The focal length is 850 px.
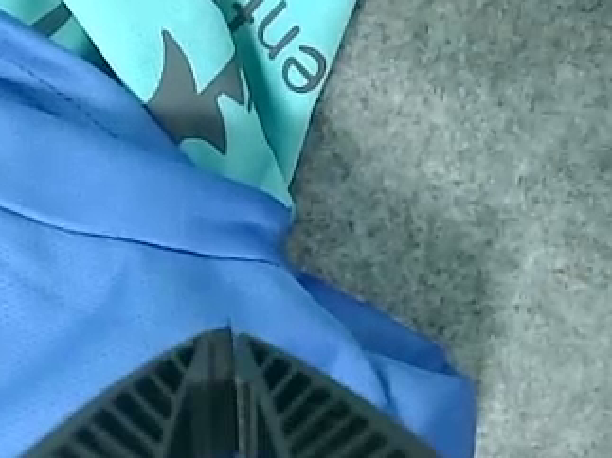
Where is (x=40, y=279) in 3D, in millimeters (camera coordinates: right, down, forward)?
(-56, 11, 180)

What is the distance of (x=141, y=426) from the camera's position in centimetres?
10.6

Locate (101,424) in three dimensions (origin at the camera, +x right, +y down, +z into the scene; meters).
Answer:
(-0.025, 0.024, 0.106)

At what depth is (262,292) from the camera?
18.6 cm

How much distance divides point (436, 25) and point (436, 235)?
0.06 meters

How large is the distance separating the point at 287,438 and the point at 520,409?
0.17 m

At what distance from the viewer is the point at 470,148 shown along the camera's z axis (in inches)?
9.71

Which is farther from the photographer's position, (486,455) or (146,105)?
(486,455)

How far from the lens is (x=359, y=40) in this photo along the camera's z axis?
0.798 ft

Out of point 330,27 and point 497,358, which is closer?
point 330,27

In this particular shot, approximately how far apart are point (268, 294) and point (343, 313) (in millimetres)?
36

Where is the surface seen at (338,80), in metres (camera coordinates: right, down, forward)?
(0.009, -0.043, 0.245)

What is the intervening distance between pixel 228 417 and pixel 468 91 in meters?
0.15

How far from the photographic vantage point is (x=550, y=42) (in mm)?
242

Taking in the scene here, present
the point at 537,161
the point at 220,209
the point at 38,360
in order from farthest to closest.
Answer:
the point at 537,161 > the point at 220,209 > the point at 38,360

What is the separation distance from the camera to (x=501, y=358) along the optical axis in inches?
10.01

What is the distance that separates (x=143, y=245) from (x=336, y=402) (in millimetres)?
89

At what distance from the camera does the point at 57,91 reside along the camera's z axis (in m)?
0.20

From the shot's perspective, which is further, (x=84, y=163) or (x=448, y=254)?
(x=448, y=254)

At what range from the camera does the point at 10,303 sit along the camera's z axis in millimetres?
178

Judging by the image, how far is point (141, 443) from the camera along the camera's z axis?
10.1cm

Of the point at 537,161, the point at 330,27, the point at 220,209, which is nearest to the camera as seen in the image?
the point at 220,209

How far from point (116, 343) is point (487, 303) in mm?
120
